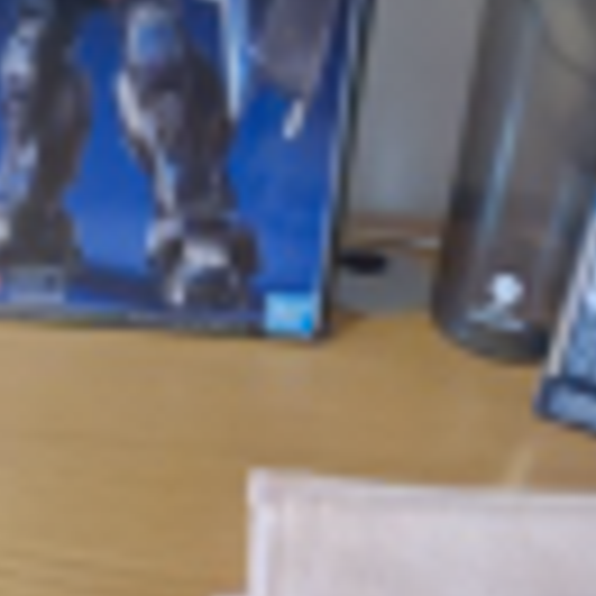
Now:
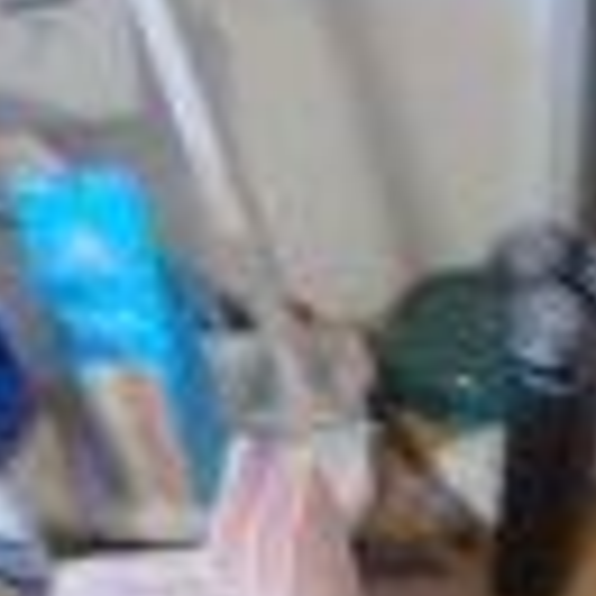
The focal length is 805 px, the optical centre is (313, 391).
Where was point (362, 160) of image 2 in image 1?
out of view
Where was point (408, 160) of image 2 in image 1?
out of view
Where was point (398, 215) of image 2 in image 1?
out of view
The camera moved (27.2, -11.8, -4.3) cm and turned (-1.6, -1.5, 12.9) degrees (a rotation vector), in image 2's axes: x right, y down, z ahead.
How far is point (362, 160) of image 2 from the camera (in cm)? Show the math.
Same point in image 1: out of view, so can't triangulate
Estimated depth ≈ 47.9 cm
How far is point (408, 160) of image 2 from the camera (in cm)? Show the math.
Same point in image 1: out of view, so can't triangulate
Estimated depth ≈ 48.3 cm
